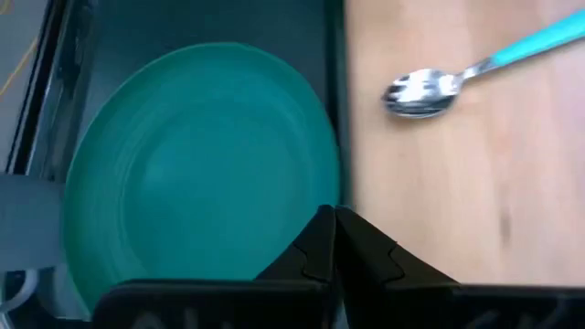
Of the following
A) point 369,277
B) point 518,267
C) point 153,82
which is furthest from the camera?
point 153,82

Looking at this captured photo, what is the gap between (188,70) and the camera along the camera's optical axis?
0.280 meters

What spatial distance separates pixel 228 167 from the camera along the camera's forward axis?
270 millimetres

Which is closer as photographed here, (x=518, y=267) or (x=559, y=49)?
(x=518, y=267)

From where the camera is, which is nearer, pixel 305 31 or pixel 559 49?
pixel 559 49

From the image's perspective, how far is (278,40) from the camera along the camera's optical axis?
0.966 ft

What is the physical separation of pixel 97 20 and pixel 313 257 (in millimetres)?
460

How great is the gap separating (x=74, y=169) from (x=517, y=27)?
1.319ft

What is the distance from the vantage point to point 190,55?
27.1cm

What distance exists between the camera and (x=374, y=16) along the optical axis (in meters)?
0.272

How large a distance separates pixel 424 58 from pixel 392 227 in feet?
0.473

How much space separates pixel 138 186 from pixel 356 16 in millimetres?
265

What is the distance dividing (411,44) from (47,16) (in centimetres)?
45.9

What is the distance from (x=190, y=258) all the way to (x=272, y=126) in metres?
0.136

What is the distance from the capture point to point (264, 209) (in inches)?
9.88

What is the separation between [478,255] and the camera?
0.656 feet

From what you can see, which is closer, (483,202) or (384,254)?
(384,254)

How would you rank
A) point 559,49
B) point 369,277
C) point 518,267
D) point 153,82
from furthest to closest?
point 153,82, point 559,49, point 518,267, point 369,277

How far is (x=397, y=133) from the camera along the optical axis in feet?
0.781

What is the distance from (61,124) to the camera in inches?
13.52

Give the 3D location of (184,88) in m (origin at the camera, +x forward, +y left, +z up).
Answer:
(0.287, 0.108, 0.077)

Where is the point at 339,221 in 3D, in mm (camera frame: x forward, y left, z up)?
(89, -13, -16)

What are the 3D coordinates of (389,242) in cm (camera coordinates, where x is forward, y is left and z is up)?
(7.4, -2.4, -1.9)
